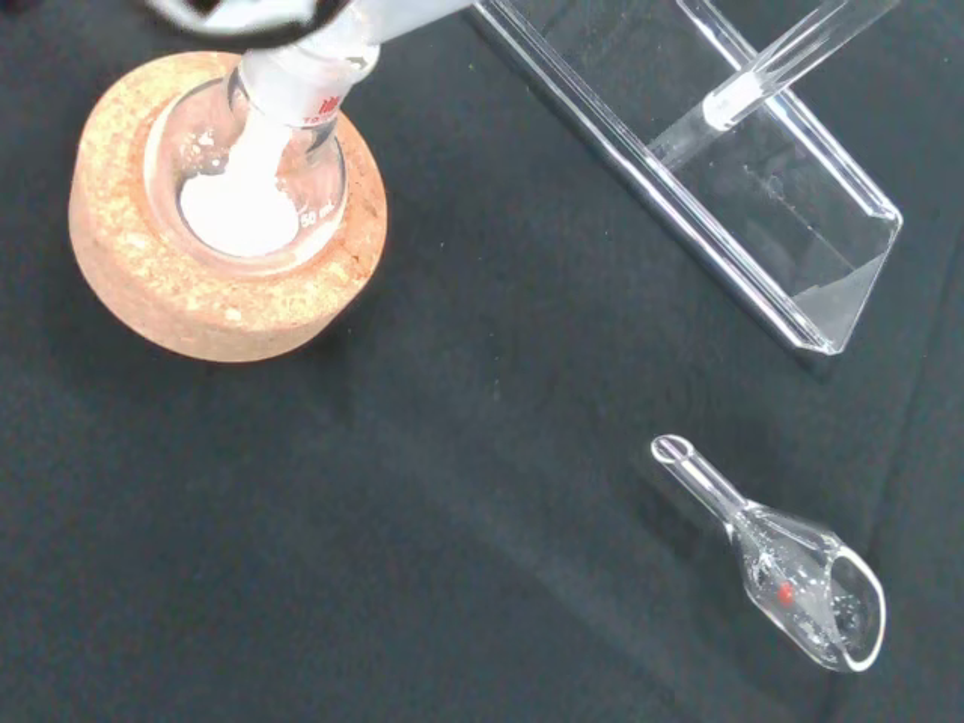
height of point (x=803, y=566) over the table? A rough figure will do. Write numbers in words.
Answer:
One inch
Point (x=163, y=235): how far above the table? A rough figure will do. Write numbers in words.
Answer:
One inch
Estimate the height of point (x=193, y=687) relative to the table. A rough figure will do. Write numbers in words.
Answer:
Zero inches
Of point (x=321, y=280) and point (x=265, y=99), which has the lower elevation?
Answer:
Point (x=321, y=280)
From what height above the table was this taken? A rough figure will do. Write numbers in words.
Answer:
Ten inches
